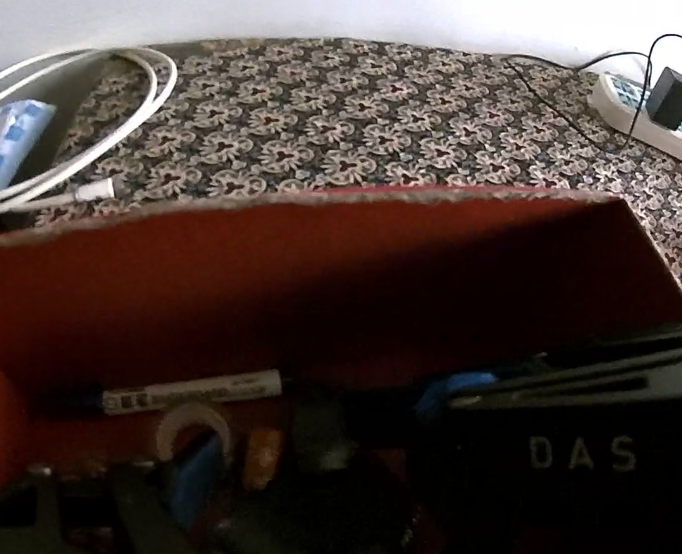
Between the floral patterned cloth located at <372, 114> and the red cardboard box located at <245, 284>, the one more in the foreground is the red cardboard box.
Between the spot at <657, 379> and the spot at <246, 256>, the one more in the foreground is the spot at <657, 379>.
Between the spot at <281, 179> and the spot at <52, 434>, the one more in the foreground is the spot at <52, 434>.
